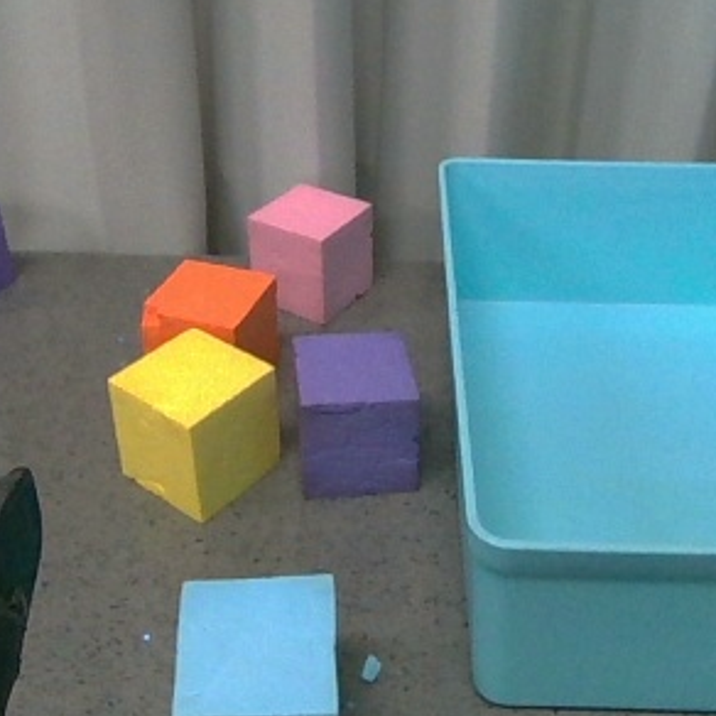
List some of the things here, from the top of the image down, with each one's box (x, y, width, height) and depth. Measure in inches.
- pink cube: [248, 184, 125, 140], 24.0 in
- orange cube: [140, 260, 140, 105], 20.9 in
- yellow cube: [108, 329, 172, 193], 17.7 in
- purple cube: [292, 331, 130, 167], 18.3 in

